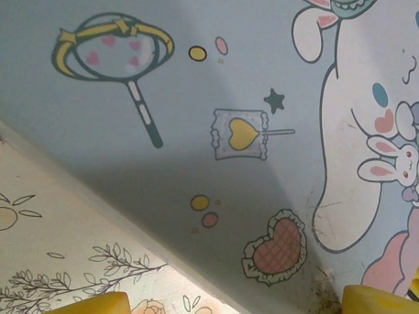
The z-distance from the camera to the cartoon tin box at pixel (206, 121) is 7 centimetres.
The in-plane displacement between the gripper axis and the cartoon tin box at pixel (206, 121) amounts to 1 centimetre to the left and 5 centimetres up.
